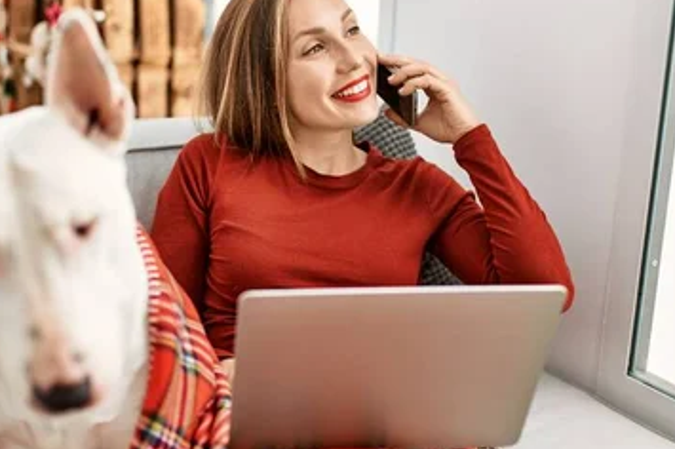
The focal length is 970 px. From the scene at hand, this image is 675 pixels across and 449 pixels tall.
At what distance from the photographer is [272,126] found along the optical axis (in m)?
1.56

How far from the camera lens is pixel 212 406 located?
1.07m

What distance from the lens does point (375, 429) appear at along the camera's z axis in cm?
110

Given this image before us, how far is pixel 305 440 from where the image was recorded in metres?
1.09

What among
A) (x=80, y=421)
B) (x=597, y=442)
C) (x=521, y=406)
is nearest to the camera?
(x=80, y=421)

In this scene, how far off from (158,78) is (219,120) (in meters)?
2.34

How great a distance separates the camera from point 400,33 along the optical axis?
2.17m

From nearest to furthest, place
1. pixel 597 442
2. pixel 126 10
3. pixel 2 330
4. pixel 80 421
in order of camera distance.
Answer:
pixel 2 330, pixel 80 421, pixel 597 442, pixel 126 10

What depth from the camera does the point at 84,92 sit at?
84 centimetres

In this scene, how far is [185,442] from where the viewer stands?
3.38ft

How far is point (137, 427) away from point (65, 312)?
0.27m

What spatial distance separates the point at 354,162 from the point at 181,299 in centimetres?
56

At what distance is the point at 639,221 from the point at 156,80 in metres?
2.63

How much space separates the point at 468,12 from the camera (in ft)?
6.34

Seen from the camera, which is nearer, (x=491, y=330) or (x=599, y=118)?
(x=491, y=330)

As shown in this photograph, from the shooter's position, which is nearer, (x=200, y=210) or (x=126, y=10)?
(x=200, y=210)

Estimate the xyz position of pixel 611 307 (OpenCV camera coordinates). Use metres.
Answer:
(0.45, 0.14, 1.62)

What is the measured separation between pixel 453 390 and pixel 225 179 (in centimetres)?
59

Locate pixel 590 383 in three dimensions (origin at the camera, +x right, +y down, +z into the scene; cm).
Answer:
(43, 27, 168)

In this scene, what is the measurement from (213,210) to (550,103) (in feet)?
2.08

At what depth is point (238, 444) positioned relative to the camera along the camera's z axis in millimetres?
1060

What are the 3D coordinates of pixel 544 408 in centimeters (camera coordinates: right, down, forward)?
(33, 29, 155)

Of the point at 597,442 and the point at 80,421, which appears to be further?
the point at 597,442
